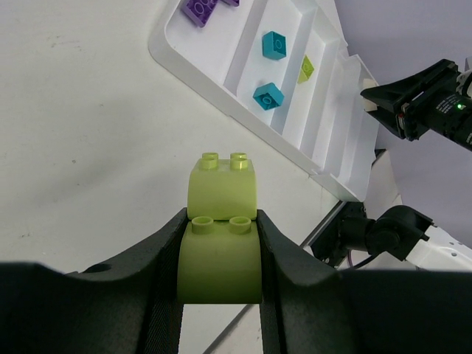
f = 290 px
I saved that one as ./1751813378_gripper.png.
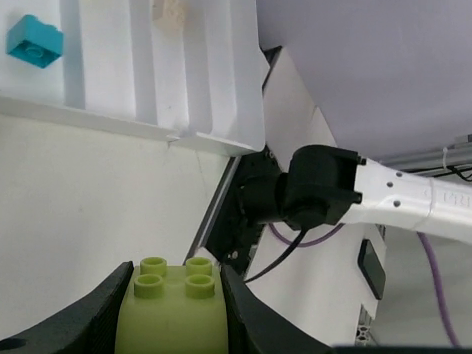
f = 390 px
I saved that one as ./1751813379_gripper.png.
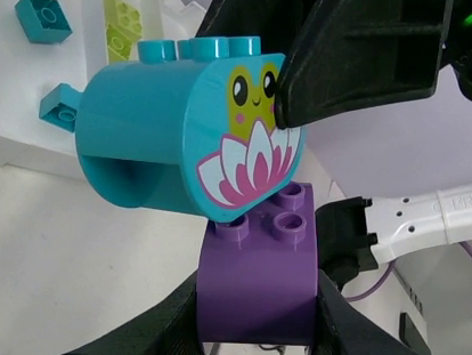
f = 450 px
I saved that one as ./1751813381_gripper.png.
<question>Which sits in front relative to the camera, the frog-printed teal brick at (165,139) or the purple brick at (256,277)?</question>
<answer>frog-printed teal brick</answer>
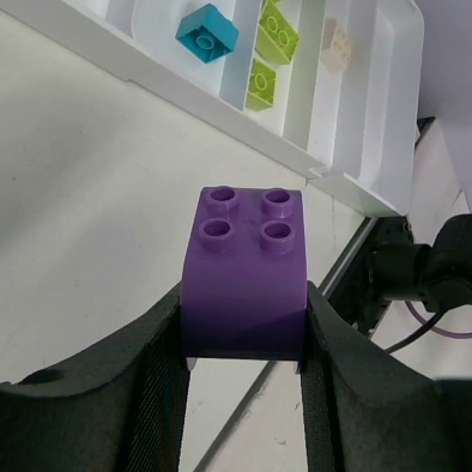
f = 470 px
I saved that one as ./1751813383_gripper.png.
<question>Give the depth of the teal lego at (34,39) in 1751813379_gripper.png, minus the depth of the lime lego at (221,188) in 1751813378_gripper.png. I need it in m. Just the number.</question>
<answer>0.158</answer>
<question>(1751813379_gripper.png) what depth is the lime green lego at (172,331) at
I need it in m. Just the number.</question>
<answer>0.107</answer>
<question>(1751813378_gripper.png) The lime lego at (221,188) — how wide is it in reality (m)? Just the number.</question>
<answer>0.031</answer>
